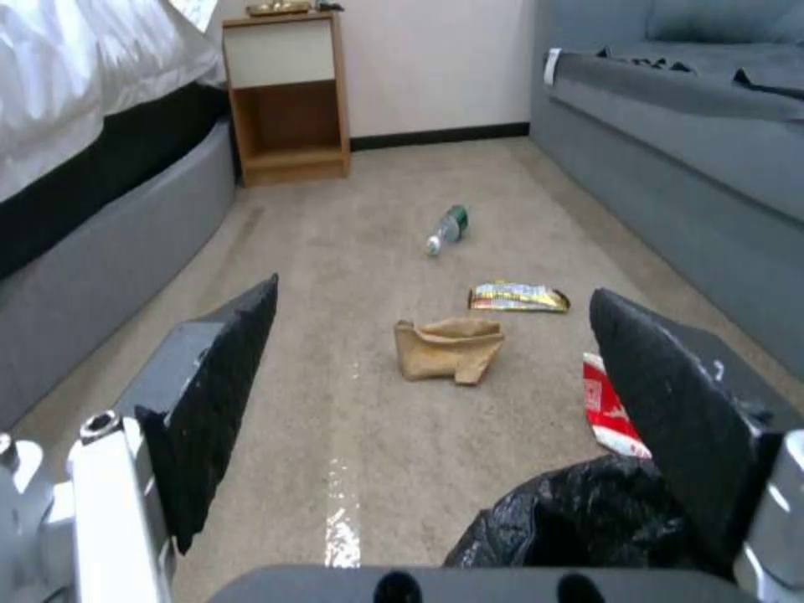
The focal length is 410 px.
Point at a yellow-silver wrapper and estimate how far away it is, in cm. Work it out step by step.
Pixel: (501, 296)
Edge pixels: (469, 294), (569, 300)
Apparent span = sqrt((569 - 469)^2 + (300 - 294)^2) = 100 px
Real span: about 20.7 cm
Depth = focal length * real span / apparent span = 410 * 20.7 / 100 = 84.9 cm
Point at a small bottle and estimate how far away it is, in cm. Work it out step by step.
Pixel: (453, 223)
Edge pixels: (433, 255), (464, 207)
Apparent span = sqrt((464 - 433)^2 + (255 - 207)^2) = 57 px
Real span: about 14.8 cm
Depth = focal length * real span / apparent span = 410 * 14.8 / 57 = 106.5 cm
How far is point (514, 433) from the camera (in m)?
0.63
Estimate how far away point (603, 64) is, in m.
1.16
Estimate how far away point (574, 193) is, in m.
1.33
